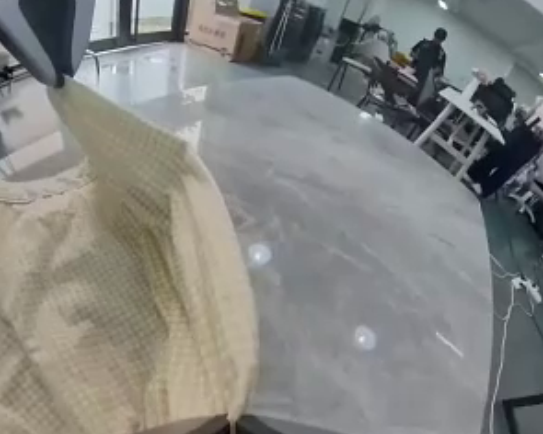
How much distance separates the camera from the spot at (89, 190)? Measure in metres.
Approximately 0.279 meters
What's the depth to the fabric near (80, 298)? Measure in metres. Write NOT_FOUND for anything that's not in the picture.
Approximately 0.196 meters
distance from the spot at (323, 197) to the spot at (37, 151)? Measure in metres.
Approximately 0.405 meters
